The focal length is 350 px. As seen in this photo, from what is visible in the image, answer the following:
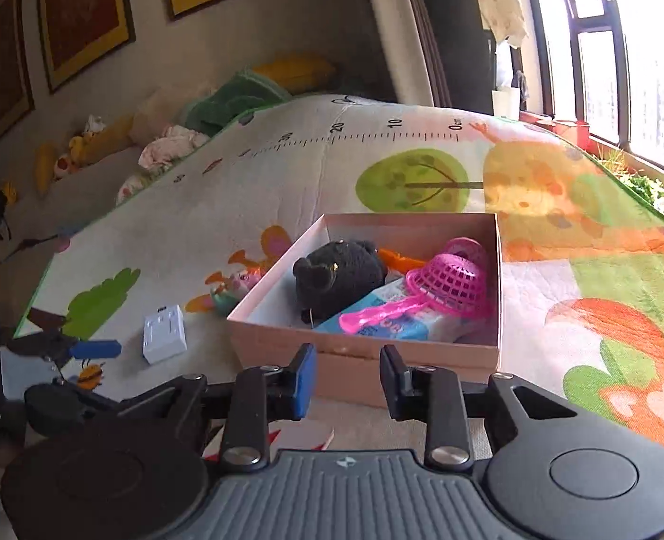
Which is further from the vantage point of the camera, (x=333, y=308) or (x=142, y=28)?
(x=142, y=28)

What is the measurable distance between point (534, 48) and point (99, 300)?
398.5cm

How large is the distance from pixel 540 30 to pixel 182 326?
385.5 centimetres

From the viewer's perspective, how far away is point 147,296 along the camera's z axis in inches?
18.67

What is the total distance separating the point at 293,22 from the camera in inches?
44.45

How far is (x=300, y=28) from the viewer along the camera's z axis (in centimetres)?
113.7

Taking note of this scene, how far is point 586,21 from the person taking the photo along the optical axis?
1.666 m

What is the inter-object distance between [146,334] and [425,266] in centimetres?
30.4

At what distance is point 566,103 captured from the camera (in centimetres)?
253.9

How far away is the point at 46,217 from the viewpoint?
1452mm

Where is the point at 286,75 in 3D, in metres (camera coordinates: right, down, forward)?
(-0.160, -0.653, 1.057)

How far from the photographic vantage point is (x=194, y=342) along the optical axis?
0.359 metres

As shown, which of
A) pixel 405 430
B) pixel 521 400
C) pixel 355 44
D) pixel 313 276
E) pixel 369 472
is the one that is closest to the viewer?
pixel 369 472

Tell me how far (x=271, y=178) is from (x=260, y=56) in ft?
3.177

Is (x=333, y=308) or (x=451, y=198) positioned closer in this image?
(x=333, y=308)

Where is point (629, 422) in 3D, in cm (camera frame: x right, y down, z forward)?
(21.5, 11.2, 16.9)

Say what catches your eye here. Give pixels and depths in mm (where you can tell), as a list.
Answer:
- plush (337, 276): 295 mm
- orange toy (400, 260): 334 mm
- box (365, 328)
- piggy toy (242, 281)
- red book (274, 439)

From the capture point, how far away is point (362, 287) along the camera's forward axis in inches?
12.02
